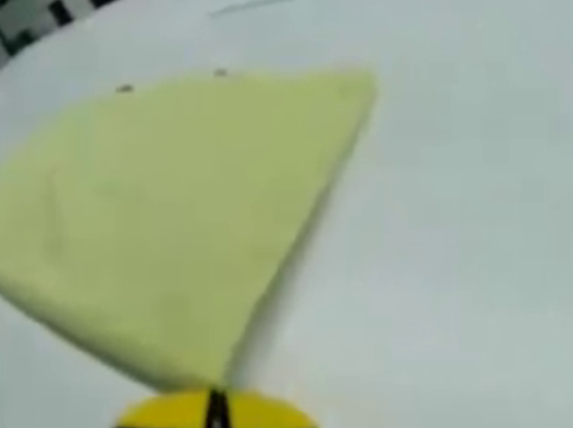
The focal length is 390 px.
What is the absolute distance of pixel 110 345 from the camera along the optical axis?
14.1 centimetres

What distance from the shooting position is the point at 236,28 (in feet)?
1.322

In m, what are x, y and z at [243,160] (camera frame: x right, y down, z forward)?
(-0.022, -0.028, 0.199)

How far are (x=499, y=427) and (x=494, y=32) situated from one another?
269mm

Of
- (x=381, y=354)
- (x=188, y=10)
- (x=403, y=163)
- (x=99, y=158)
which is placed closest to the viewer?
(x=381, y=354)

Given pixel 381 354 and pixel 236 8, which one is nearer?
pixel 381 354

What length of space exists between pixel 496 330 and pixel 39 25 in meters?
5.687

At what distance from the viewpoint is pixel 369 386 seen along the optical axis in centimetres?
11.5

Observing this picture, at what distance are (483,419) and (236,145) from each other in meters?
0.176

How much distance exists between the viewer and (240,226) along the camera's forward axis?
0.540 feet

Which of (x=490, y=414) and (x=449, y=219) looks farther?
(x=449, y=219)

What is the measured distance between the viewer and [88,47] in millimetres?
674

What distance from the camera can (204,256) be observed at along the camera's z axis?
0.521ft

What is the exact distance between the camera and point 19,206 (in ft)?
0.874

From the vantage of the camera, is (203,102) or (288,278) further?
(203,102)

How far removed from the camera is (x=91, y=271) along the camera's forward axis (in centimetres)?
17.3

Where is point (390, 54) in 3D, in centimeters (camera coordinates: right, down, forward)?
(7.9, -11.3, 25.9)

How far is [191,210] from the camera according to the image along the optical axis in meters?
0.182

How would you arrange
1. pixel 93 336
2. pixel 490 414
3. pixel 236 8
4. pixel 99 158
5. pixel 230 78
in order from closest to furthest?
pixel 490 414 → pixel 93 336 → pixel 99 158 → pixel 230 78 → pixel 236 8

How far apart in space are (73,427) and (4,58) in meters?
6.119

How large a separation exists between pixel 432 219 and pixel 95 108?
35.6cm

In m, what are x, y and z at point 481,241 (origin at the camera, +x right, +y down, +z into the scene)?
(0.077, 0.011, 0.139)
